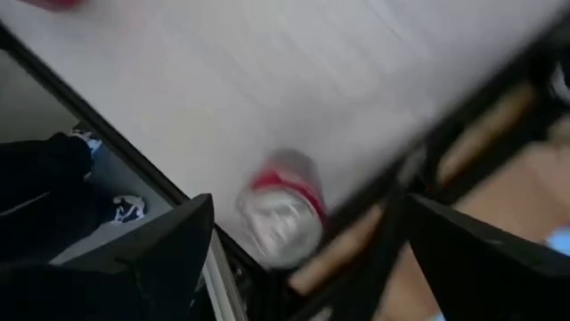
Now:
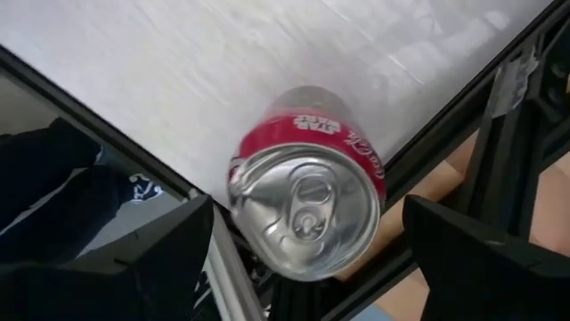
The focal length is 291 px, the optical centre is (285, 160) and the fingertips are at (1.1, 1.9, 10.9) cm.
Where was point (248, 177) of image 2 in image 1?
[253, 201]
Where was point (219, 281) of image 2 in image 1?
[214, 284]
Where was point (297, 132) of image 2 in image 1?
[279, 180]
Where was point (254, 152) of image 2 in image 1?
[258, 187]
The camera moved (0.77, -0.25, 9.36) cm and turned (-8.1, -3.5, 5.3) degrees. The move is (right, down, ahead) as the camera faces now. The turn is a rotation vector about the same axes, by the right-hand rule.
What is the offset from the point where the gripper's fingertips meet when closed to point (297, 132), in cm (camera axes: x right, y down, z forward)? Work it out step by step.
Same point in image 1: (279, 180)
Lens distortion: small
Corrected for the turn = (279, 180) rotated by (8.1, 3.5, -5.3) degrees = (297, 138)
Shift in y = 138 − 132 = 6 px, too small to triangulate
Estimated depth ≈ 10.7 cm
Right of the camera = (x − centre x) × depth ÷ focal length = (297 − 285) × 10.7 ÷ 291 = 0.4 cm
Down from the camera = (y − centre y) × depth ÷ focal length = (132 − 160) × 10.7 ÷ 291 = -1.0 cm
Offset = (right, down, depth) − fingertips = (0.4, -1.0, 10.7) − (1.1, 1.9, 10.9) = (-0.7, -2.9, -0.2) cm
Between the fingers? no
